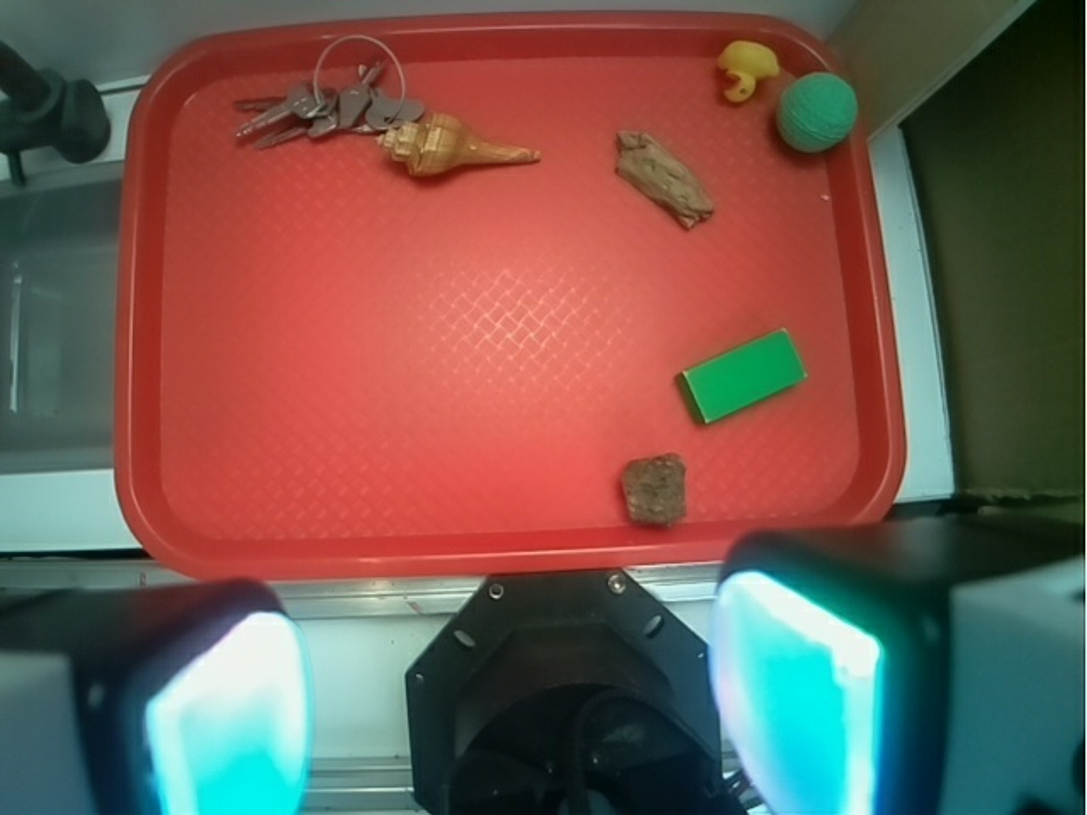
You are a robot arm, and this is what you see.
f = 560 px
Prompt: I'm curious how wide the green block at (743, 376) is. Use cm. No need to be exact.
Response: Approximately 3 centimetres.

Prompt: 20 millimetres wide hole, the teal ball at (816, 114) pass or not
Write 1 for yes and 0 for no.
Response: 0

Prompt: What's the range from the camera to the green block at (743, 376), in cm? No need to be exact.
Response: The camera is 28 centimetres from the green block at (743, 376).

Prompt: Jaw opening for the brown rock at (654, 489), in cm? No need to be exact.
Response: That'd be about 3 centimetres.

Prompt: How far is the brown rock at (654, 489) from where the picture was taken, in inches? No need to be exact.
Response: Estimated at 10 inches.

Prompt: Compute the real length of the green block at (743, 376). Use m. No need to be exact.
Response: 0.06 metres.

